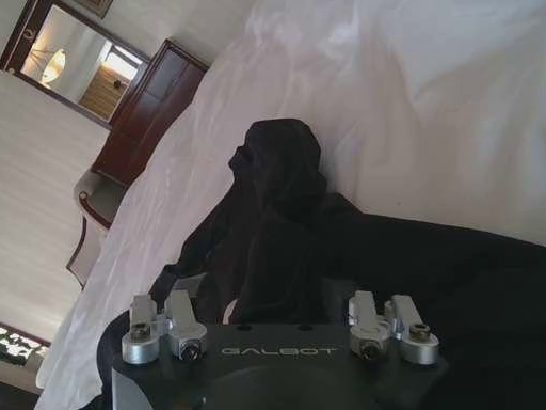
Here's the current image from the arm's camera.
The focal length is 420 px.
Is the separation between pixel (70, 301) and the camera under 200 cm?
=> No.
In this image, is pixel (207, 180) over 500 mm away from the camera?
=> Yes.
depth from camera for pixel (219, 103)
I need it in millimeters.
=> 880 mm.
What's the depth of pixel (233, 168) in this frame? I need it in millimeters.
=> 486 mm.
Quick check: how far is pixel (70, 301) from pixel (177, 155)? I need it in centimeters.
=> 370 cm.
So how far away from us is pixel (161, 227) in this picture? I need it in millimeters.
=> 677 mm.
